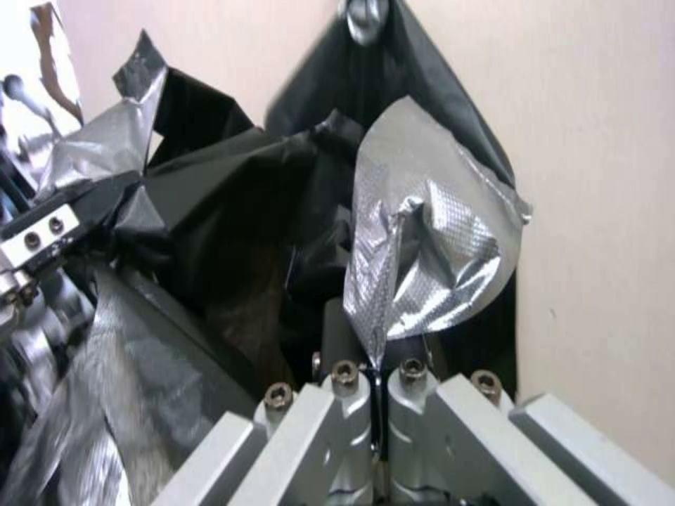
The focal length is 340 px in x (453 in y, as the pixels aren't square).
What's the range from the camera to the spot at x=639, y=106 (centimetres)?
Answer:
Roughly 35.0 cm.
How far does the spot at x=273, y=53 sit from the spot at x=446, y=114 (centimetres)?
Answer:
That's roughly 25.6 cm.
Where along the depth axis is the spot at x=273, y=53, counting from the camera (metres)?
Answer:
Estimated at 0.474 m.
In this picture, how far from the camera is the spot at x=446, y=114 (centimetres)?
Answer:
It's roughly 35.6 cm from the lens.
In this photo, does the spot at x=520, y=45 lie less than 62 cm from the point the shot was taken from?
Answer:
yes
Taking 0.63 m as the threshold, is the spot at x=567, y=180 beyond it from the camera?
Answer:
no
